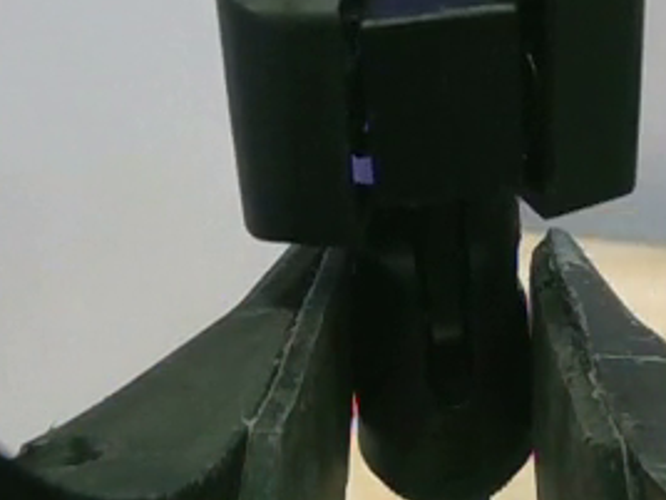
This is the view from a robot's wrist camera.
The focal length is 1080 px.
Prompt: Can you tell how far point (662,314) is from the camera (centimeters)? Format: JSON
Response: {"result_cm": 82.1}

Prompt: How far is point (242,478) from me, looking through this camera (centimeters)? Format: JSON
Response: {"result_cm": 7.2}

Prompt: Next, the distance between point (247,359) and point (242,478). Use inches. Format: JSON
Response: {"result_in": 1.1}

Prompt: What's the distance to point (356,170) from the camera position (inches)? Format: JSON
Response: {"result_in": 3.9}

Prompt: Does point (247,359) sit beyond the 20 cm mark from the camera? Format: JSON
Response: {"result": false}

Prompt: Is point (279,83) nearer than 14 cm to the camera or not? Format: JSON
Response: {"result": true}

